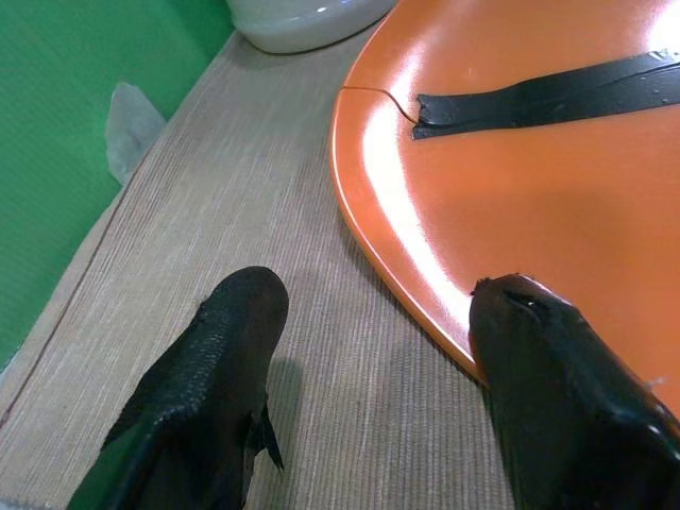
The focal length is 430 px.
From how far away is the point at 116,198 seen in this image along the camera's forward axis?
199 mm

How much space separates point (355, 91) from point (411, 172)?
0.044 metres

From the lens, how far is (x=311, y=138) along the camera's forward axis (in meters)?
0.175

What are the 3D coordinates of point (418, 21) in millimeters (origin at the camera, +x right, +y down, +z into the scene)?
(30, -94, 174)

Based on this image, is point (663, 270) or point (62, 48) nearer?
point (663, 270)

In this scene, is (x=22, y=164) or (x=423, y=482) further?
(x=22, y=164)

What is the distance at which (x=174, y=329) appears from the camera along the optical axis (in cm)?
14.1

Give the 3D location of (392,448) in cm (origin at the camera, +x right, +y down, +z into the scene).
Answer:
(1.1, 4.3, 9.6)

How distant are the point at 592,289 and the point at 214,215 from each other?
0.131m

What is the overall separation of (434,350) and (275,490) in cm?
4.9

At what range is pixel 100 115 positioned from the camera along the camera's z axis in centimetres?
19.3

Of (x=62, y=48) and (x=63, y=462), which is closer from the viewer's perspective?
(x=63, y=462)

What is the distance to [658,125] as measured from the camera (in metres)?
0.123

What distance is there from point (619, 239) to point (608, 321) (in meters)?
0.023

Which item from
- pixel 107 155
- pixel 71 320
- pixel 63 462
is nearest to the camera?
pixel 63 462

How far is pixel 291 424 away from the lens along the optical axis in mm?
107

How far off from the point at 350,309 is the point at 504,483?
0.055m

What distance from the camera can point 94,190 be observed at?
190 mm

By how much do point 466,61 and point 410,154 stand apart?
0.049 m

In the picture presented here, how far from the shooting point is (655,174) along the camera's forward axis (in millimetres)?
115

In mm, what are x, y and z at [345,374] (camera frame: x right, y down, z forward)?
(1, 30, 110)

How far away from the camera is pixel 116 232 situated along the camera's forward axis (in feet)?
0.610

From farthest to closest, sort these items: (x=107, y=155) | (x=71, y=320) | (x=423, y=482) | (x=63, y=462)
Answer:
(x=107, y=155)
(x=71, y=320)
(x=63, y=462)
(x=423, y=482)
